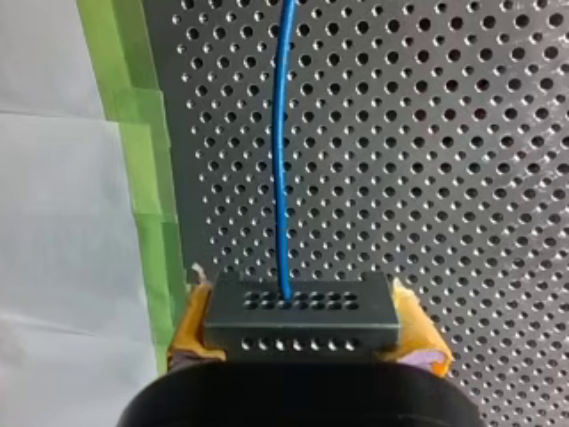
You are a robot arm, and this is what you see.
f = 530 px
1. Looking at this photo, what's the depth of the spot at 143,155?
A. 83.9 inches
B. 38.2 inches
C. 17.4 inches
C
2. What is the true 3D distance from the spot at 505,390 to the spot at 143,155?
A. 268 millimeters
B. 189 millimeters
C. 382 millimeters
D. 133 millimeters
C
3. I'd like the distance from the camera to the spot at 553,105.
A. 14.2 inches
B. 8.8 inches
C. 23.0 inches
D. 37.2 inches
A
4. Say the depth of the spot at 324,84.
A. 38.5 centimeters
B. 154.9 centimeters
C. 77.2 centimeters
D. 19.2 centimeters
A
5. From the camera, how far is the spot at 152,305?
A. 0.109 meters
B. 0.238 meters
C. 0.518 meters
C
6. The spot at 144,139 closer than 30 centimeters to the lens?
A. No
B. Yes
A
